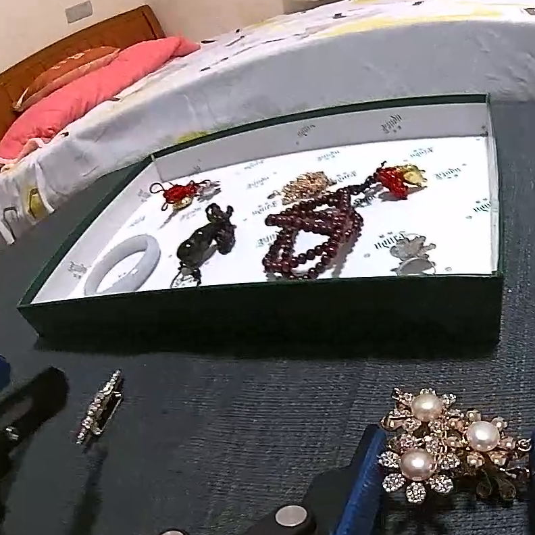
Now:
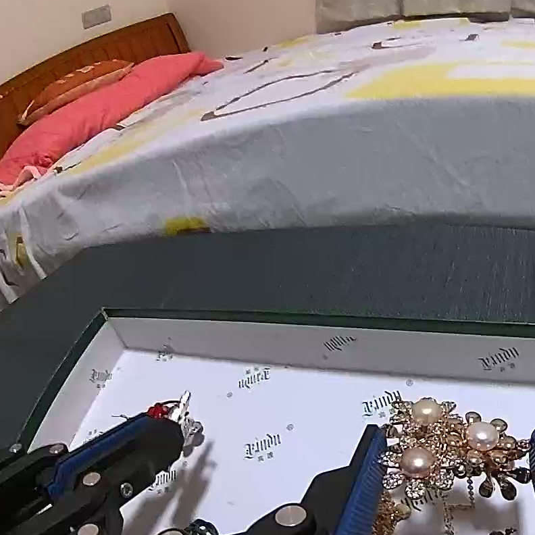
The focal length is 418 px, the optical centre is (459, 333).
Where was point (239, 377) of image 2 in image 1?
[243, 166]
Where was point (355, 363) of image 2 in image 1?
[313, 143]
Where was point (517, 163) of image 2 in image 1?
[425, 63]
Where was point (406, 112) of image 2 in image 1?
[352, 40]
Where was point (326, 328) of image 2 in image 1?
[298, 122]
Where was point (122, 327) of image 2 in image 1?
[163, 164]
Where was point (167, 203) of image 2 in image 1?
[178, 126]
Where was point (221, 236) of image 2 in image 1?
hidden
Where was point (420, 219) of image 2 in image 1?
hidden
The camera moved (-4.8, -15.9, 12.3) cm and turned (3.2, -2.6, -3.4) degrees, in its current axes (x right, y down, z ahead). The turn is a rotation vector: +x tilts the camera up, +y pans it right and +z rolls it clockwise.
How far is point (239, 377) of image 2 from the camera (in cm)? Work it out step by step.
In image 1: (243, 166)
Lens distortion: too large to triangulate
Estimated depth ≈ 19.5 cm
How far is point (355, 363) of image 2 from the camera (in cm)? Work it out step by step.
In image 1: (313, 143)
Lens distortion: too large to triangulate
Estimated depth ≈ 19.0 cm
